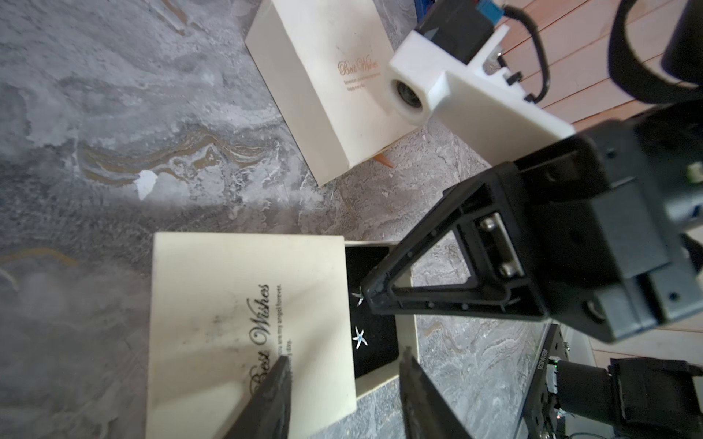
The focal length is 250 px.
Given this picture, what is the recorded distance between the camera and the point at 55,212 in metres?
0.09

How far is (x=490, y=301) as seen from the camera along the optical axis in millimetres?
111

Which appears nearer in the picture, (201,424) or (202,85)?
(201,424)

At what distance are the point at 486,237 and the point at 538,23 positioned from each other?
62.8 centimetres

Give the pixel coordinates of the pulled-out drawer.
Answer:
[407, 334]

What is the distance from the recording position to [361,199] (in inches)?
7.42

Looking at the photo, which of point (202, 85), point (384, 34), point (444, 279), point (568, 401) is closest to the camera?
point (202, 85)

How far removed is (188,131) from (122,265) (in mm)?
64

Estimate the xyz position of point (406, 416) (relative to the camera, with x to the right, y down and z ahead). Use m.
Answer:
(0.021, 0.062, 0.085)

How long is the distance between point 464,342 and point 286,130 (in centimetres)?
24.6

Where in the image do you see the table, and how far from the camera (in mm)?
[114, 152], 103 mm

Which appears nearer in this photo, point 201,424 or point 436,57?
point 201,424

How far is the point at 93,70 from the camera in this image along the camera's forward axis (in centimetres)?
10.3

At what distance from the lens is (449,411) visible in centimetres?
6.6

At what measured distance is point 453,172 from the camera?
289 millimetres

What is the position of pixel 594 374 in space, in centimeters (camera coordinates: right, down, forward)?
(32.9, 18.5, 32.4)

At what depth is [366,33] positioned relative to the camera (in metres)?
0.16

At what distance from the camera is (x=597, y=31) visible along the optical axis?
1.457 feet

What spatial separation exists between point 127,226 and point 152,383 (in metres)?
0.06

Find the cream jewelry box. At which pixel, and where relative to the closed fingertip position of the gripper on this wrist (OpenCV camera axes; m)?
(228,323), offset (-0.041, -0.018, -0.008)
